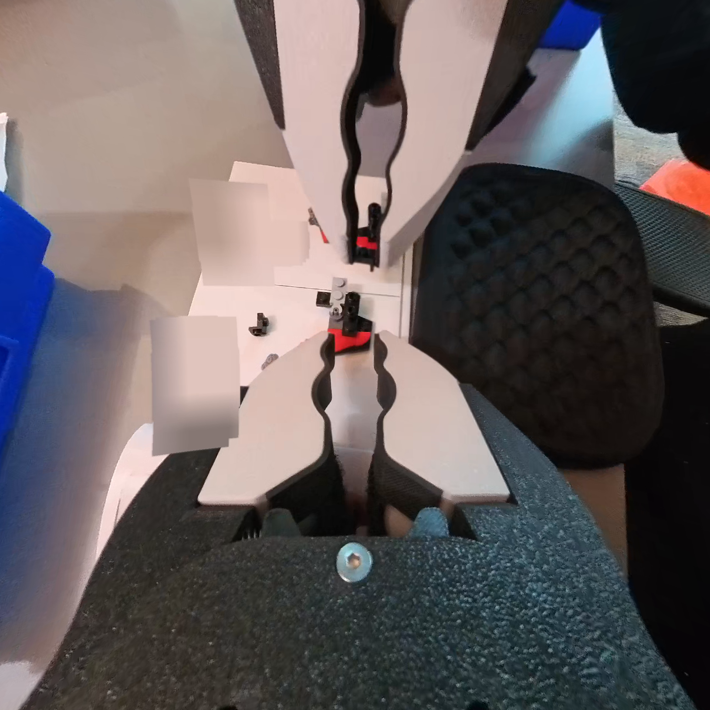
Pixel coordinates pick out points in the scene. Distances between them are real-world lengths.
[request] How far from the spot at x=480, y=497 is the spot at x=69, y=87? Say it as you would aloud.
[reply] Three hundred seventy-nine millimetres
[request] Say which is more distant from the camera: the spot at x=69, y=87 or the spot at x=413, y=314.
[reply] The spot at x=69, y=87
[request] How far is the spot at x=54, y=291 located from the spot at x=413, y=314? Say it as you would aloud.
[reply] Two hundred ten millimetres
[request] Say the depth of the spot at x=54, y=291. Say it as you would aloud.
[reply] One hundred seventy-four millimetres
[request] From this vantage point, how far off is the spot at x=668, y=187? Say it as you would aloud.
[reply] One thousand twenty-one millimetres
